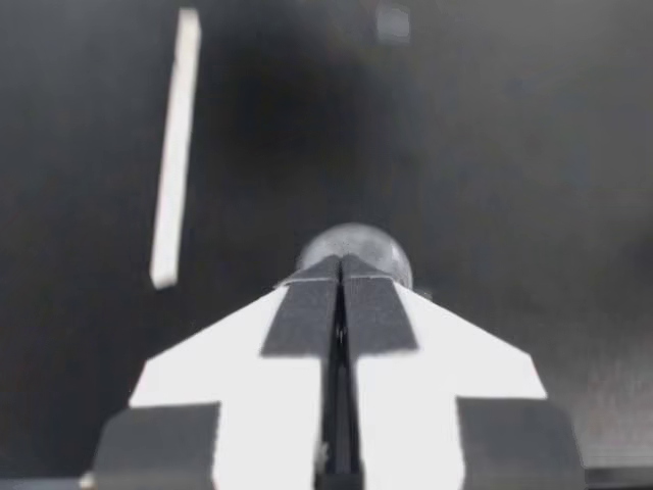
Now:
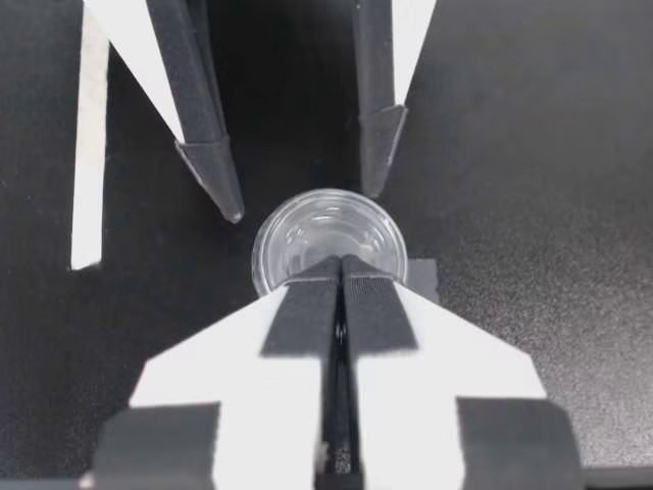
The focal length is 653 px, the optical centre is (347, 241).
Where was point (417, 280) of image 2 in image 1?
hidden
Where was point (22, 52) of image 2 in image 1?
[127, 125]
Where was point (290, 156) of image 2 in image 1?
[322, 212]
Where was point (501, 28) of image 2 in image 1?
[484, 127]
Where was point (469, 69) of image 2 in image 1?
[459, 156]
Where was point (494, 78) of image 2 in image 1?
[478, 163]
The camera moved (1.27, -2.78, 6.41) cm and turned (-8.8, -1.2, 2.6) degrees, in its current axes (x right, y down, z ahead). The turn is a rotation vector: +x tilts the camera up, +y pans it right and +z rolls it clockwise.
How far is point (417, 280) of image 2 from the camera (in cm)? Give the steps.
Match in image 1: hidden, so can't triangulate
Depth: about 21.5 cm
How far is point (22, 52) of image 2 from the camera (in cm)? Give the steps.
Match in image 1: (127, 125)
Lens distortion: small
Without the rotation = (127, 125) rotated by (8.8, 1.2, -2.6) degrees = (126, 29)
Shift in x = 126 - 22 = 104 px
Pixels from centre = 126 - 347 = -221 px
Depth = (focal length * move right - pixels from centre * move ahead) / shift = (653 * 1.27 - (-221) * 6.41) / 104 = (829.31 - (-1416.61)) / 104 = 2245.92 / 104 = 21.6 cm
